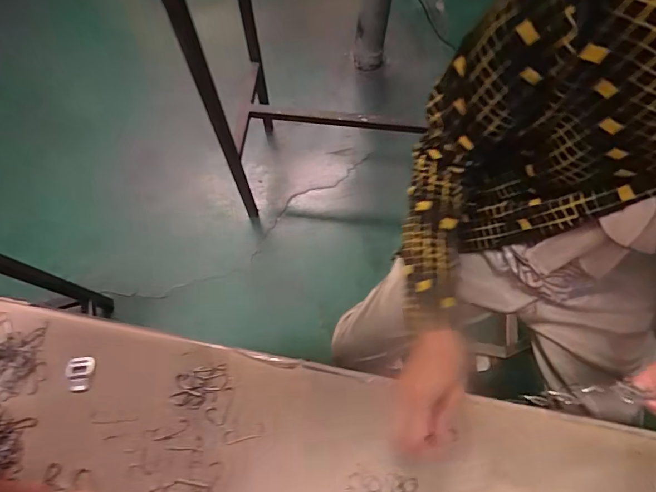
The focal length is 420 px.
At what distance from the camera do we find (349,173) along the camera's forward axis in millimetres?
1529

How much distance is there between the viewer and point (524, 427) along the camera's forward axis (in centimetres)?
48.5

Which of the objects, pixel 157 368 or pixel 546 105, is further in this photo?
pixel 157 368

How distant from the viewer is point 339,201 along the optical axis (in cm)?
146.1

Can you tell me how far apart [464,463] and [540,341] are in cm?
26.3

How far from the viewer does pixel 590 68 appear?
33.2 centimetres

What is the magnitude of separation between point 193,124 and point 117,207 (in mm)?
451

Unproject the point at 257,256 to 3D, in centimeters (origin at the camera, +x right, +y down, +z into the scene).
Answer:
(-24.1, 3.5, 142.3)

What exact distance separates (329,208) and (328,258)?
0.587 feet

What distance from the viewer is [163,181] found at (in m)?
1.442

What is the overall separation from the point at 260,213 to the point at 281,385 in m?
1.021

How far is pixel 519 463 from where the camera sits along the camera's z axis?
474 millimetres

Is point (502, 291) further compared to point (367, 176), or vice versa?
point (367, 176)

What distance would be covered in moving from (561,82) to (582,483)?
16.81 inches

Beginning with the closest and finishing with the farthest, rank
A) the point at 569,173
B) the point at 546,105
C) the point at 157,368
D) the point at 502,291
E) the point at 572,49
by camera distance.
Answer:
the point at 572,49, the point at 546,105, the point at 569,173, the point at 157,368, the point at 502,291

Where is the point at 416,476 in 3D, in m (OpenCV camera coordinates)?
(0.099, 0.259, 0.467)

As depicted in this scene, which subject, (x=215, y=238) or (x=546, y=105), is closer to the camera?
(x=546, y=105)

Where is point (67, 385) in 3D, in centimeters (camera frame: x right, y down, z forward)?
(-31.4, 16.9, 50.2)

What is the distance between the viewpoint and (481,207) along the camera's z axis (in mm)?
580

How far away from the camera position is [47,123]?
1.392 meters

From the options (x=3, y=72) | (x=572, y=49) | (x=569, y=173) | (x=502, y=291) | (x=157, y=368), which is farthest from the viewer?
(x=3, y=72)

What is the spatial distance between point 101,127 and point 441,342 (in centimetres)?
147.7

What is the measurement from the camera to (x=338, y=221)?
4.828 feet
